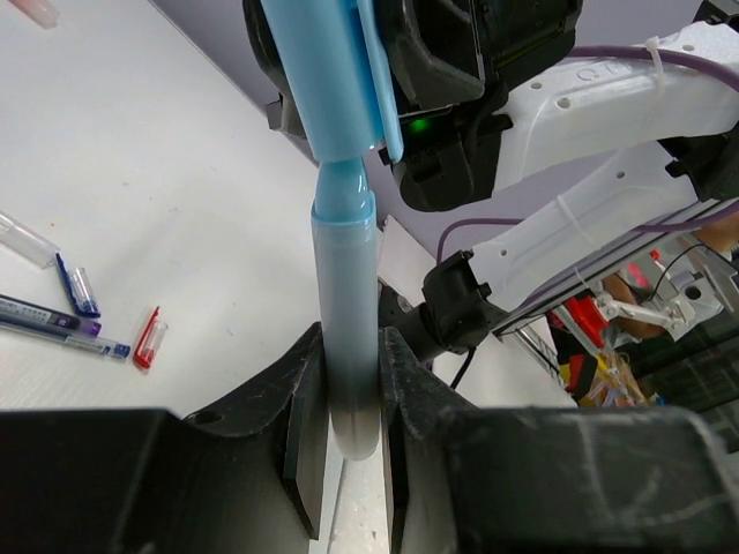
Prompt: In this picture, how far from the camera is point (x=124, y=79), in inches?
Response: It's roughly 17.5 inches from the lens.

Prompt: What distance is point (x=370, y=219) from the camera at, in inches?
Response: Looks like 3.9 inches.

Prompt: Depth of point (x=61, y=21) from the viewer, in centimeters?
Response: I'd estimate 42.3 centimeters.

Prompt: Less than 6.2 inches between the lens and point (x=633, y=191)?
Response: no

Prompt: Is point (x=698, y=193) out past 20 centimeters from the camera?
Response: yes

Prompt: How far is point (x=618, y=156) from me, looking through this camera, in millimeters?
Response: It's roughly 388 millimeters from the lens.

